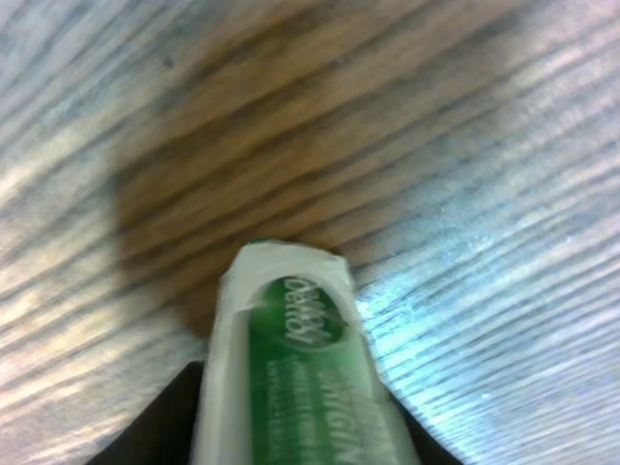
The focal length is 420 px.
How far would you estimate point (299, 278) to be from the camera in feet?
0.280

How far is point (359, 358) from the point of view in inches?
2.95

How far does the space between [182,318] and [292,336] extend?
0.040 m

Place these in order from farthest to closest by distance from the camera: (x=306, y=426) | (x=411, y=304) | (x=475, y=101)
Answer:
1. (x=411, y=304)
2. (x=475, y=101)
3. (x=306, y=426)

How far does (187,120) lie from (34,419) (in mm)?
102

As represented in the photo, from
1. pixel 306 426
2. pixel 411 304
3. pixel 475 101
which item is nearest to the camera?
pixel 306 426

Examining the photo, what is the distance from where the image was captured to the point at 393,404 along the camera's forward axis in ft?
0.238

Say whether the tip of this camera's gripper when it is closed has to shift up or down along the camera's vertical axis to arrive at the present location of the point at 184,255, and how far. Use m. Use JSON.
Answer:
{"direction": "up", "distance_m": 0.029}

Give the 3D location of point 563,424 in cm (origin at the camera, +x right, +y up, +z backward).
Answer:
(7.1, -5.4, -12.4)

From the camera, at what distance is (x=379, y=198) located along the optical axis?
89 millimetres

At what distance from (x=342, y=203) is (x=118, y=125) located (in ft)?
0.158

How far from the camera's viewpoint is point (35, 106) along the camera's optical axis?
0.076 meters

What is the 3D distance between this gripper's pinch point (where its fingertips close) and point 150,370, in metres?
0.036

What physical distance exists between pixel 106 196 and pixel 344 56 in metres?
0.056

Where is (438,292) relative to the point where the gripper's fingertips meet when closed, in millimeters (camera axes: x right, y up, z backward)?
(39, 20, -7)

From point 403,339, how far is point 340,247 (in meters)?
0.031

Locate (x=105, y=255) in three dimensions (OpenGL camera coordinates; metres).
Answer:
(-0.047, -0.005, -0.092)

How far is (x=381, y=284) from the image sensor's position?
99mm

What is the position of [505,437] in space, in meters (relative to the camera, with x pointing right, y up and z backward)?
(0.056, -0.059, -0.125)

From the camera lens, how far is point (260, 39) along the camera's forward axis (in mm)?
74

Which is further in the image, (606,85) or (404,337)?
(404,337)

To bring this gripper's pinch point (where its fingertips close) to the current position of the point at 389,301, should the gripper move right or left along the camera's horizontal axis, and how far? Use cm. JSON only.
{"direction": "right", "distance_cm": 2.8}

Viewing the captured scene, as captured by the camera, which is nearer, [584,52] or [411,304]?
[584,52]

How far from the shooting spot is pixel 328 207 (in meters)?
0.090

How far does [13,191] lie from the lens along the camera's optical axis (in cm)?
8.4

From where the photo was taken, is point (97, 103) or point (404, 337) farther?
point (404, 337)

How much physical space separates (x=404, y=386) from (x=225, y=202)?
7.0cm
